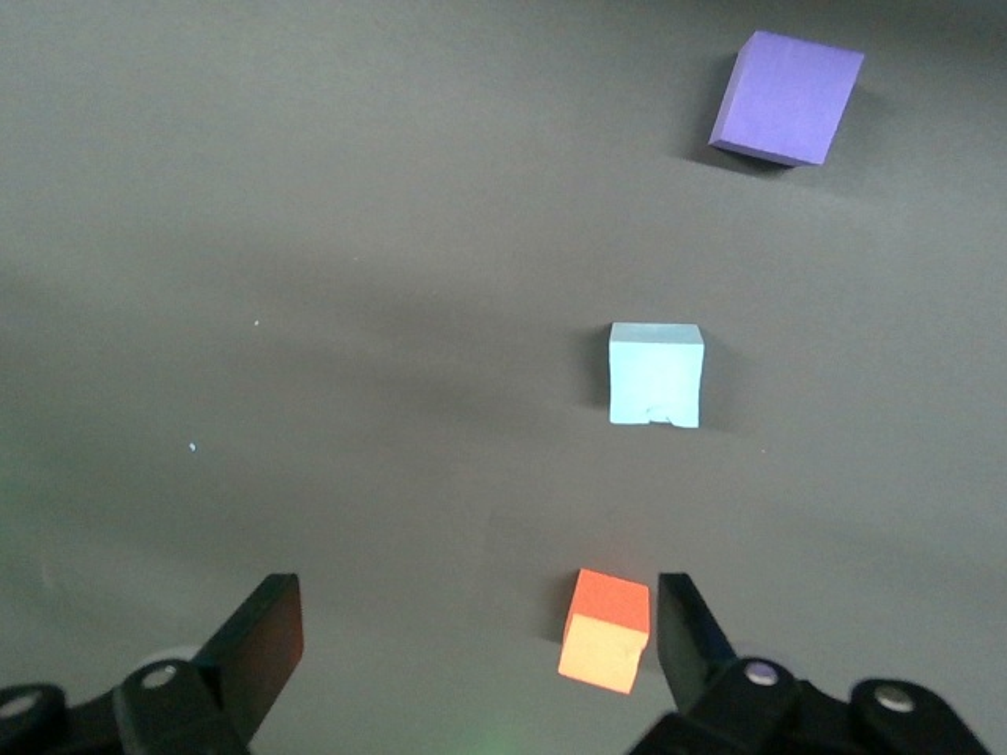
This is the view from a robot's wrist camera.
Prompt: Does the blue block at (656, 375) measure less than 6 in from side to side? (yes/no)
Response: Yes

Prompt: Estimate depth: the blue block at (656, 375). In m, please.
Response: 0.415 m

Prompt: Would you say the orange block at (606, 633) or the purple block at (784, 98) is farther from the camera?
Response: The orange block

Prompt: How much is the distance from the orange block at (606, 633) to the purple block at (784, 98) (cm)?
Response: 38.9 cm

